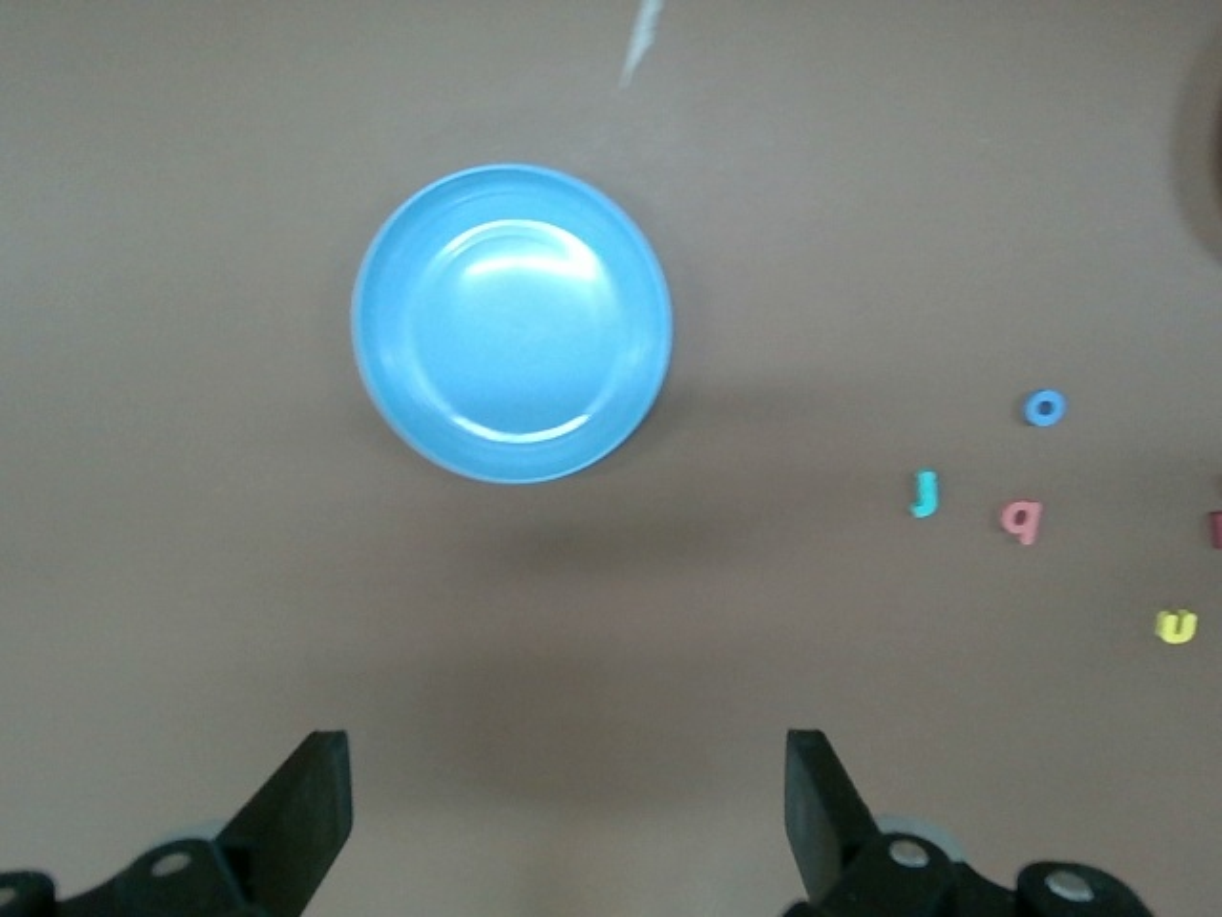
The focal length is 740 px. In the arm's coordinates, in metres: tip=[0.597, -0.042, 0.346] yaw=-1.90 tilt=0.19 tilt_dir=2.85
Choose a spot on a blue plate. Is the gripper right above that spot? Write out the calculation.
Blue plate: pixel (510, 300)
Spot straight below the gripper: (597, 417)
Offset right in the picture ≈ -0.055 m
Offset up in the picture ≈ 0.076 m
Picture right, in the arm's axes = (cos(yaw), sin(yaw)) = (cos(-1.90), sin(-1.90)) = (-0.323, -0.946)
Picture up, in the arm's axes = (-sin(yaw), cos(yaw)) = (0.946, -0.323)
Move = offset right × picture right + offset up × picture up = -0.055 × (-0.323, -0.946) + 0.076 × (0.946, -0.323) = (0.090, 0.027) m
Target = tip + move = (0.597, -0.042) + (0.090, 0.027) = (0.687, -0.015) m
Length of the move = √(0.090² + 0.027²) = 0.094 m
Lined up (within 0.02 m)? 0.094 ≥ 0.02, so no
